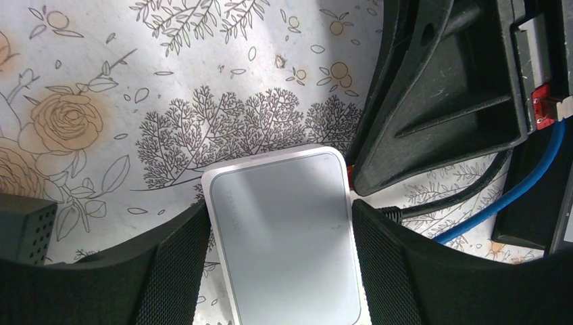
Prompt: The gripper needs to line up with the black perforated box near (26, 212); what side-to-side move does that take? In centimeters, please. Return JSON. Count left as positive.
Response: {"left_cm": 9.2}

